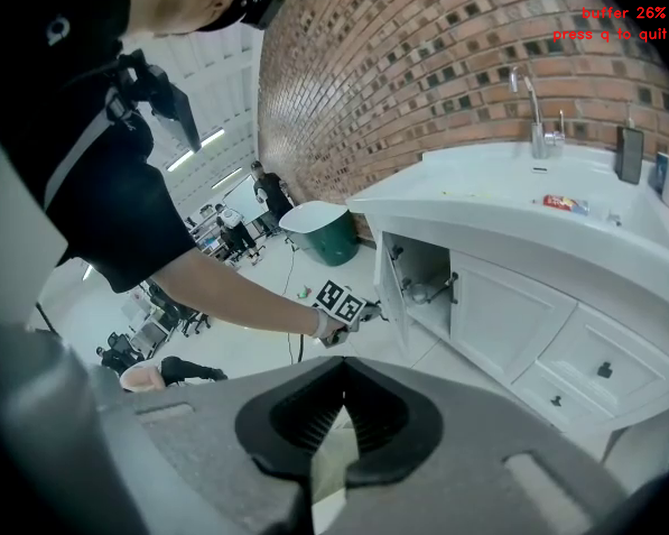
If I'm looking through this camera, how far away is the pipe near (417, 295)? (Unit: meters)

0.75

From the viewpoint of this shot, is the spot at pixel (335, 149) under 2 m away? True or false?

True.

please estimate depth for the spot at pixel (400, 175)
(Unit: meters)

0.63

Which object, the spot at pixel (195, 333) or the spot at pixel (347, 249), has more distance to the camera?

spot at pixel (195, 333)

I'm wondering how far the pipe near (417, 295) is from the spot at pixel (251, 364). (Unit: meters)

1.54

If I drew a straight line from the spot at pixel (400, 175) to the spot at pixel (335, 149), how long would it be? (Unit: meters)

0.97

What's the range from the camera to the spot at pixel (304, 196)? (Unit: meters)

3.08

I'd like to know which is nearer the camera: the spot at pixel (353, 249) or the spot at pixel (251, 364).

spot at pixel (251, 364)

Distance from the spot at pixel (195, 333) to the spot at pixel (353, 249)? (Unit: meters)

3.11

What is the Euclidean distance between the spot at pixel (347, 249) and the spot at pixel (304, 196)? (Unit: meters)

1.81

